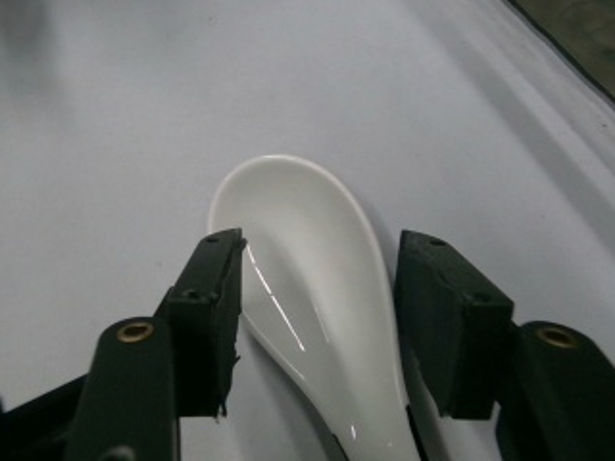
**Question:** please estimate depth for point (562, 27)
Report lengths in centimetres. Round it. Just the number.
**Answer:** 14

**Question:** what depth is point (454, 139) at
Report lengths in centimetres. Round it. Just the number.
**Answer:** 13

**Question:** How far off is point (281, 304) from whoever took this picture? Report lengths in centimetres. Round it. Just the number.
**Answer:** 10

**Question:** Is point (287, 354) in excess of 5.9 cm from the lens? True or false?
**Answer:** true

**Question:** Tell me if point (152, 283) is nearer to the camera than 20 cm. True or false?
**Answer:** true

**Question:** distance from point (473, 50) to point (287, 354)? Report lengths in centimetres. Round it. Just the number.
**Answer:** 12

